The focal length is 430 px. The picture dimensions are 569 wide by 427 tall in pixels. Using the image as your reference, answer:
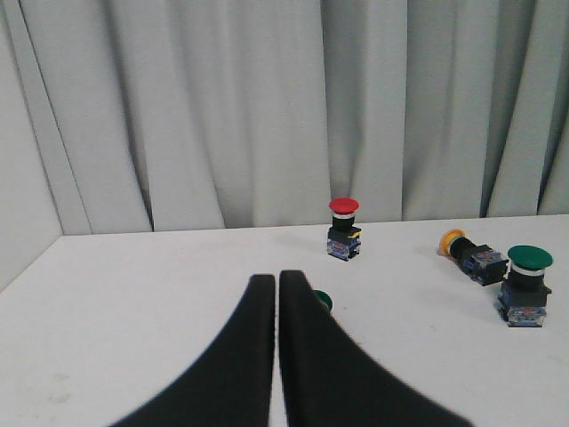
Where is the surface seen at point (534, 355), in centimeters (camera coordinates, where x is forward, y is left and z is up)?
(40.5, -23.0, -14.9)

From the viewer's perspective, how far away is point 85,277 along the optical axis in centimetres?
59.0

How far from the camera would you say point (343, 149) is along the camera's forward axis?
65.9cm

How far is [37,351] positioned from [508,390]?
1.478 ft

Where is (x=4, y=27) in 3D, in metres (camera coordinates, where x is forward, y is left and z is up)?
(0.586, 0.375, 0.223)

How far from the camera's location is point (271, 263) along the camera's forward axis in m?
0.589

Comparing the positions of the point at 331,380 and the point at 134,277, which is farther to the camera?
the point at 134,277

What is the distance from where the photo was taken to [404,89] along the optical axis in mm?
599

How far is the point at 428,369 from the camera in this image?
0.397 m

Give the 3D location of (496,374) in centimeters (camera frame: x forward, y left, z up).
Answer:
(38.6, -18.6, -15.8)

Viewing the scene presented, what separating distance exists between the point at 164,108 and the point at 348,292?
35.6cm

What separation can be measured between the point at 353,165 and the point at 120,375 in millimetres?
415

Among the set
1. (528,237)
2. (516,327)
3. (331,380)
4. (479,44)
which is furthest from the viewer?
(528,237)

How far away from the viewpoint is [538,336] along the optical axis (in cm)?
42.8

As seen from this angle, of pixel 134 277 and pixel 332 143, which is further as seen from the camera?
pixel 332 143

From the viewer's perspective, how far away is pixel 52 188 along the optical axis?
680 millimetres

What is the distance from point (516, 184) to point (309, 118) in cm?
32.7

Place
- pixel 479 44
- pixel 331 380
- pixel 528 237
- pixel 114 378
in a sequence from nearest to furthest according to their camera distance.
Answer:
pixel 331 380 → pixel 114 378 → pixel 479 44 → pixel 528 237

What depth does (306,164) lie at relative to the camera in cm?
65.2

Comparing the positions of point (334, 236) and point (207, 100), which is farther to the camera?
point (207, 100)

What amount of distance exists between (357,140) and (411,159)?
9.5 cm

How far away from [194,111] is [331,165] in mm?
220

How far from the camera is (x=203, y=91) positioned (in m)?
0.626
